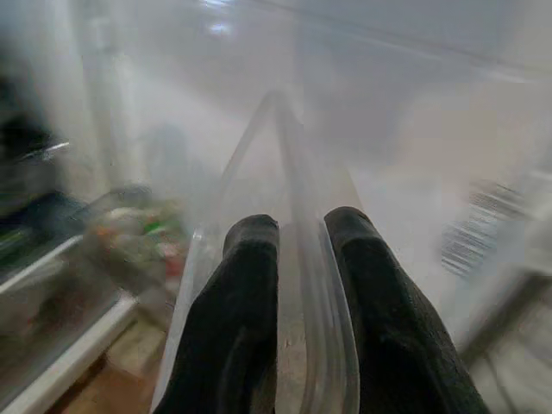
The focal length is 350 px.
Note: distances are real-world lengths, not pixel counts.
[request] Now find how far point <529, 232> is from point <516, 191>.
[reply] roughly 1.3 in
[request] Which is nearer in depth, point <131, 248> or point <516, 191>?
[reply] point <516, 191>
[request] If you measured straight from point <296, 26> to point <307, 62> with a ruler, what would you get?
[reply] roughly 1.2 in
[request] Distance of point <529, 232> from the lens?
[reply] roughly 9.8 in
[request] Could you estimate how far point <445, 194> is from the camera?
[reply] roughly 10.8 in
